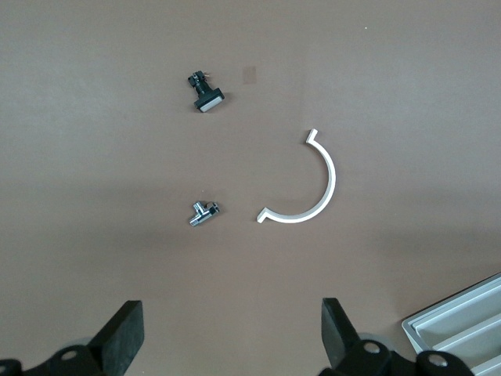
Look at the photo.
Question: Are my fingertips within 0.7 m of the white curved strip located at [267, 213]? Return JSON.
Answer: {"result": true}

